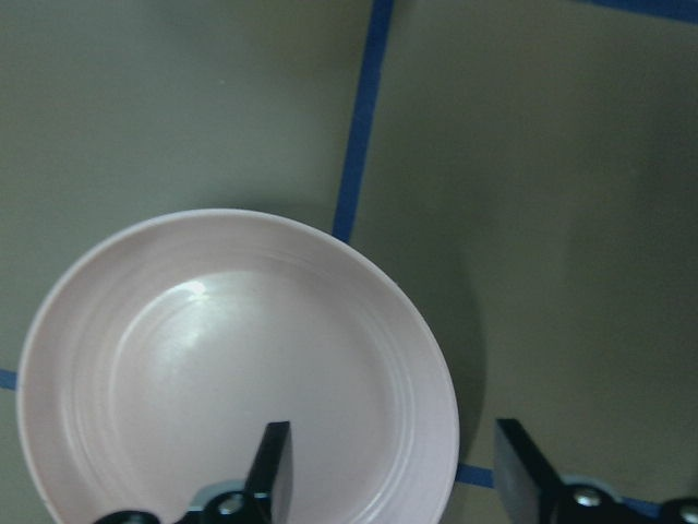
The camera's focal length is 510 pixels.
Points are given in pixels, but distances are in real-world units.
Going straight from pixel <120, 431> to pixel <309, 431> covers 9.6 cm.
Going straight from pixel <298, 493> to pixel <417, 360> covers 9.7 cm.
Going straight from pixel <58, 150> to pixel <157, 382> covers 12.8 cm.
